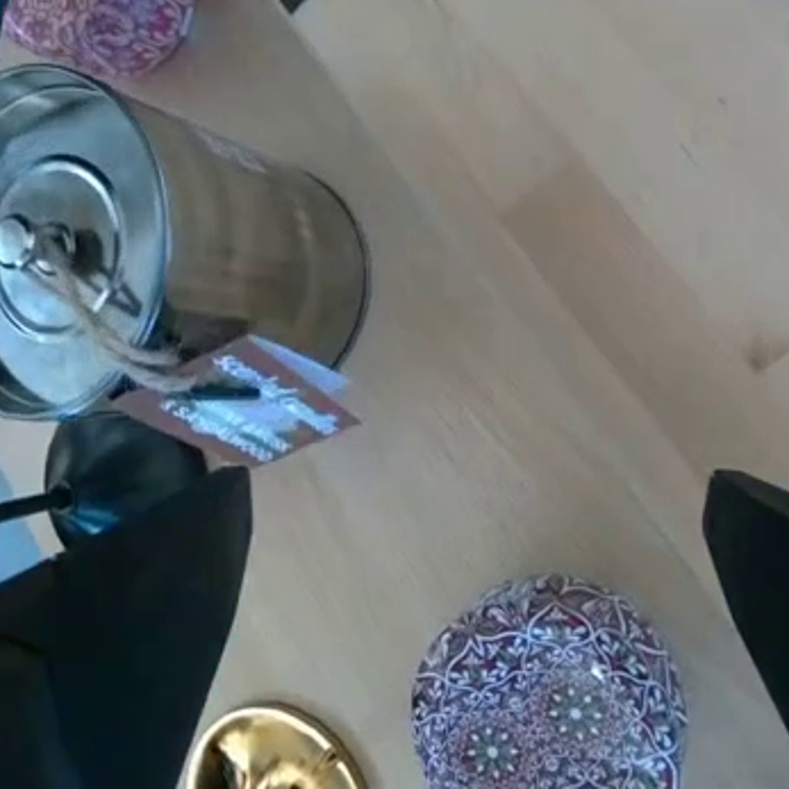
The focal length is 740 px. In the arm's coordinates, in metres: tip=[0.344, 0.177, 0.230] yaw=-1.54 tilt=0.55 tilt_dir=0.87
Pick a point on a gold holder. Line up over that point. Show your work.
Gold holder: pixel (262, 751)
Spot straight below the gripper: (608, 443)
Offset right in the picture ~ -0.105 m
Offset up in the picture ~ -0.101 m
Picture right, in the arm's axes = (cos(yaw), sin(yaw)) = (cos(-1.54), sin(-1.54)) = (0.031, -1.000)
Picture up, in the arm's axes = (-sin(yaw), cos(yaw)) = (1.000, 0.031)
Move = offset right * picture right + offset up * picture up = -0.105 * (0.031, -1.000) + (-0.101) * (1.000, 0.031) = (-0.104, 0.102) m
Target = tip + move = (0.344, 0.177) + (-0.104, 0.102) = (0.240, 0.279) m
Length of the move = sqrt((-0.104)**2 + 0.102**2) = 0.146 m
Already lined up (within 0.02 m)? 0.146 >= 0.02, so no
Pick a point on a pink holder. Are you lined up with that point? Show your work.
Pink holder: pixel (103, 12)
Spot straight below the gripper: (608, 443)
Offset right in the picture ~ -0.143 m
Offset up in the picture ~ 0.127 m
Picture right, in the arm's axes = (cos(yaw), sin(yaw)) = (cos(-1.54), sin(-1.54)) = (0.031, -1.000)
Picture up, in the arm's axes = (-sin(yaw), cos(yaw)) = (1.000, 0.031)
Move = offset right * picture right + offset up * picture up = -0.143 * (0.031, -1.000) + 0.127 * (1.000, 0.031) = (0.123, 0.147) m
Target = tip + move = (0.344, 0.177) + (0.123, 0.147) = (0.467, 0.324) m
Length of the move = sqrt(0.123**2 + 0.147**2) = 0.192 m
Lined up (within 0.02 m)? 0.192 >= 0.02, so no
